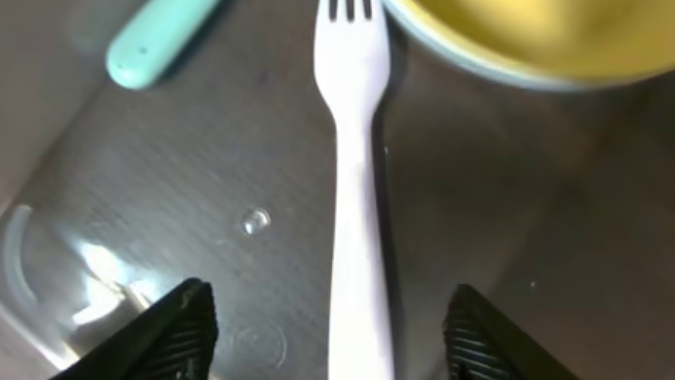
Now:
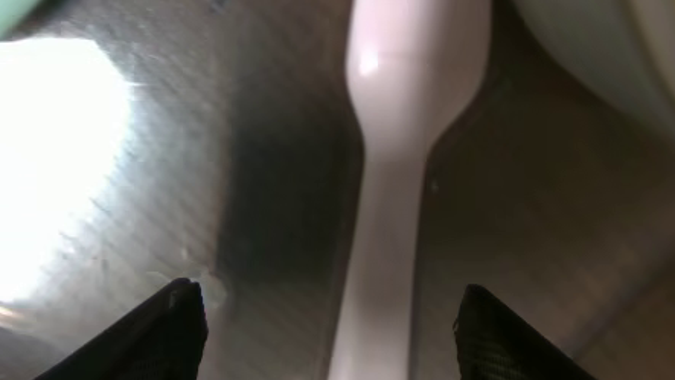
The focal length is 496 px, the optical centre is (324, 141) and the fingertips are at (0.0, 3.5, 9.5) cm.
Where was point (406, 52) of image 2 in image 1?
[344, 62]
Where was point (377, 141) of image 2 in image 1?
[338, 113]
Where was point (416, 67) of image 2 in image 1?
[351, 68]
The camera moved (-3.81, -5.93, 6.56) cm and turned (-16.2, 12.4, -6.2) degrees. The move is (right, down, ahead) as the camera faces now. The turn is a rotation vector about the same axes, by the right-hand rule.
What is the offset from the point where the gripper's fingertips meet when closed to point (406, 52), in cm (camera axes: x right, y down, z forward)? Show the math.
Same point in image 1: (344, 62)
Lens distortion: small
Without the rotation = (344, 62) rotated by (16.2, -12.4, 6.2) degrees = (250, -99)
Disparity in x = 250 - 406 = -156 px
Pixels from centre = 250 - 324 = -74 px
Depth = (focal length * move right - pixels from centre * move ahead) / disparity = (496 * (-3.81) - (-74) * 6.56) / (-156) = (-1889.76 - (-485.44)) / (-156) = -1404.32 / (-156) = 9.0 cm
Right of the camera = (x - centre x) * depth / focal length = (406 - 324) * 9.0 / 496 = 1.5 cm
Down from the camera = (y - centre y) * depth / focal length = (52 - 141) * 9.0 / 496 = -1.6 cm
Offset = (right, down, depth) - fingertips = (1.5, -1.6, 9.0) - (0.0, 3.5, 9.5) = (1.5, -5.1, -0.5) cm
Would closing now pinch that exact spot? no
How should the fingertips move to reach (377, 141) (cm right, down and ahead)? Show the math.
Same point in image 1: (338, 113)
Lens distortion: small
Without the rotation = (338, 113) rotated by (16.2, -12.4, 6.2) degrees = (238, -40)
Disparity in y = -40 - 141 = -181 px
Pixels from centre = -40 - 141 = -181 px
Depth = (focal length * move down - pixels from centre * move ahead) / disparity = (496 * (-5.93) - (-181) * 6.56) / (-181) = (-2941.28 - (-1187.36)) / (-181) = -1753.92 / (-181) = 9.7 cm
Right of the camera = (x - centre x) * depth / focal length = (377 - 324) * 9.7 / 496 = 1.0 cm
Down from the camera = (y - centre y) * depth / focal length = (141 - 141) * 9.7 / 496 = 0.0 cm
Offset = (right, down, depth) - fingertips = (1.0, 0.0, 9.7) - (0.0, 3.5, 9.5) = (1.0, -3.5, 0.2) cm
Would closing now pinch that exact spot? no
